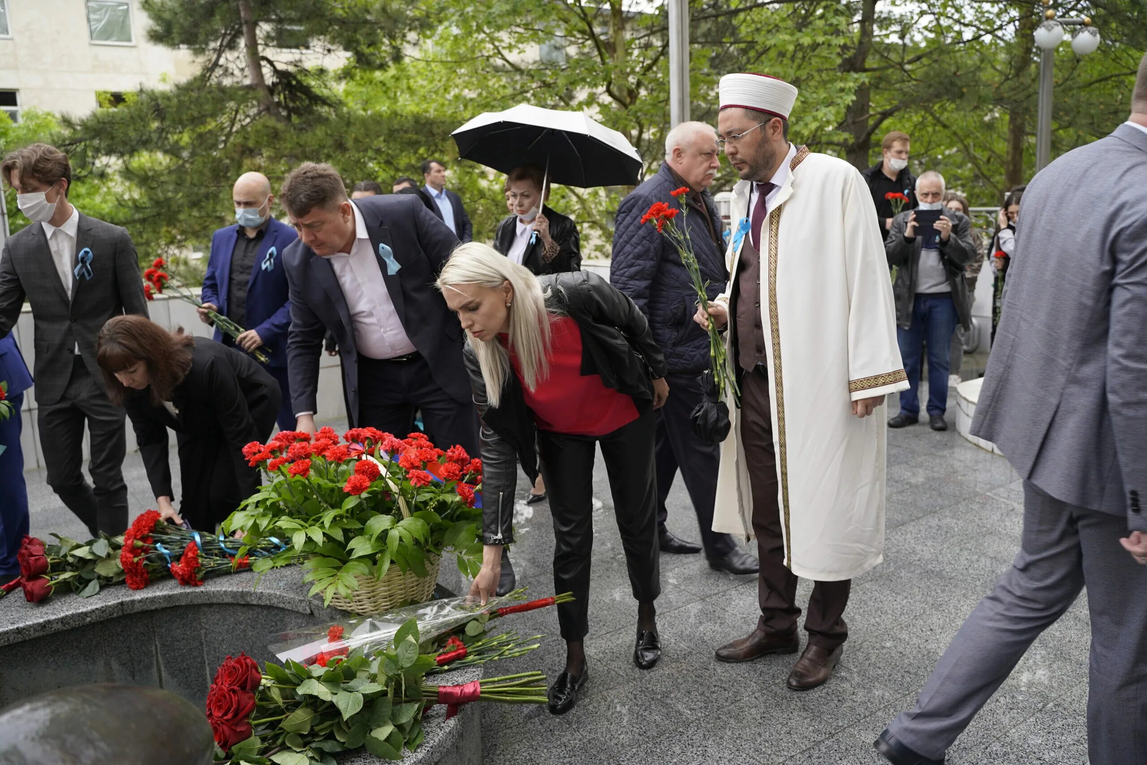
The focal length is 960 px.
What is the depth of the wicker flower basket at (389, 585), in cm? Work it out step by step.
Edges: (331, 600), (437, 576)
Real size ≈ 36.6 cm
Size in the image = √((437 - 331)² + (600 - 576)²) = 109 px
Distance from the camera = focal length × real size / size in the image = 960 × 36.6 / 109 = 322.3 cm
